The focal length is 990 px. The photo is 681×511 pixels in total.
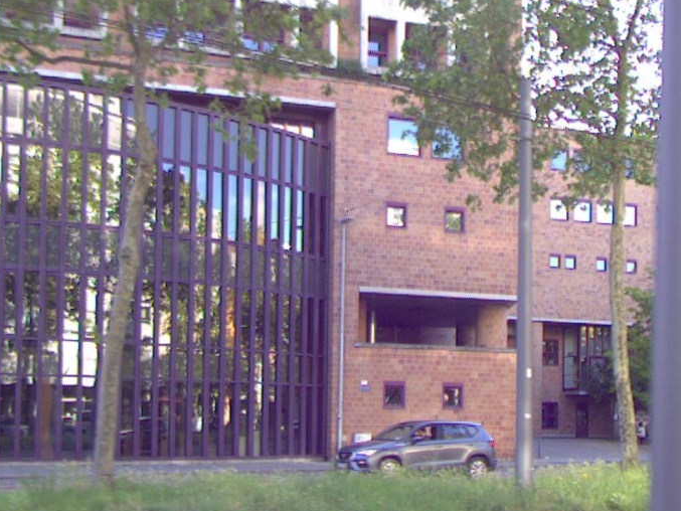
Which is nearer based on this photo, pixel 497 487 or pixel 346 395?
pixel 497 487

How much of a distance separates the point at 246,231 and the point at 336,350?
17.6 feet

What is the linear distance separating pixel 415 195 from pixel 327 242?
3.88m

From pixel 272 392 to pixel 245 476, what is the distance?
20.2m

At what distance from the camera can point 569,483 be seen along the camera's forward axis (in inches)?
654

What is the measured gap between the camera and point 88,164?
3688cm

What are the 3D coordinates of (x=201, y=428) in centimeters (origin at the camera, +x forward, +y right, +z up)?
(3345, -471, -565)

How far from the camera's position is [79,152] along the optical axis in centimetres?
3249

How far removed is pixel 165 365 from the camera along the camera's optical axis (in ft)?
108

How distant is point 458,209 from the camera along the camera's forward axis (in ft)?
129

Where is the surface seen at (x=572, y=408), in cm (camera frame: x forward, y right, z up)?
(7085, 1695, -1072)

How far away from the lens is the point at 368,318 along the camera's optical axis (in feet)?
144

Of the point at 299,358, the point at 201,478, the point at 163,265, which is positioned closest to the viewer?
the point at 201,478

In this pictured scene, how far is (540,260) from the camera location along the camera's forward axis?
67.5 meters

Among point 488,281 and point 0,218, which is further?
point 488,281

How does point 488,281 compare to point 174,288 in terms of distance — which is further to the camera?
point 488,281

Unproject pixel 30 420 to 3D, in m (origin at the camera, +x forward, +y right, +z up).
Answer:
(36.35, -11.31, -5.84)

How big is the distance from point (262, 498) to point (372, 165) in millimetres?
25312

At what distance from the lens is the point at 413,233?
38.5 meters

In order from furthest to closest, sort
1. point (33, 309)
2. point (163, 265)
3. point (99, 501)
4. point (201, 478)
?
point (163, 265)
point (33, 309)
point (201, 478)
point (99, 501)

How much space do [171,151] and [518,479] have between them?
69.0ft

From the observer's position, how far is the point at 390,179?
38.5 meters

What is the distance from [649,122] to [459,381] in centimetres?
3407
